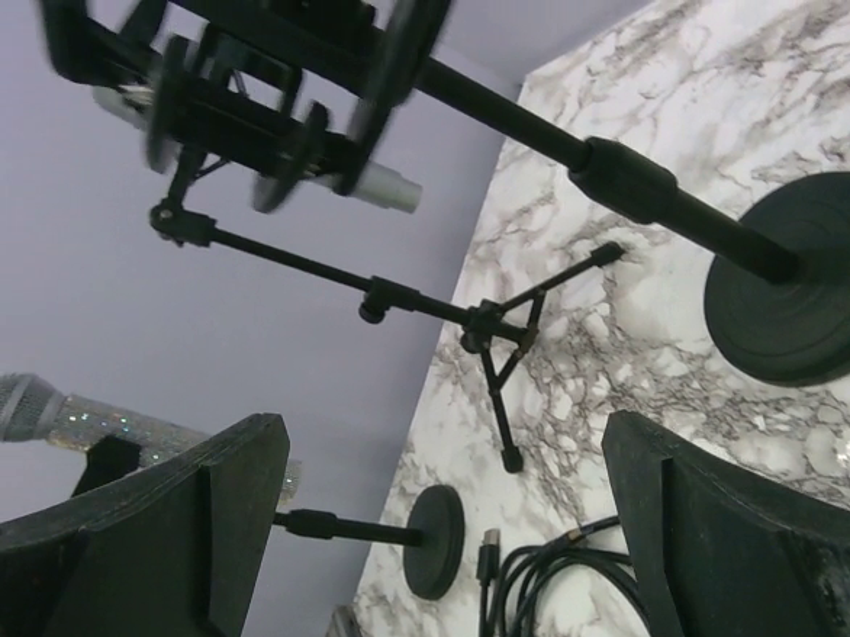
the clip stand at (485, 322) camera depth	46.6cm
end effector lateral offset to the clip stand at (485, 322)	right 2.2cm
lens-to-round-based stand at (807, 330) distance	26.6cm
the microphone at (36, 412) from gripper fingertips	38.7cm
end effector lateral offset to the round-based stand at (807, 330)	right 16.6cm
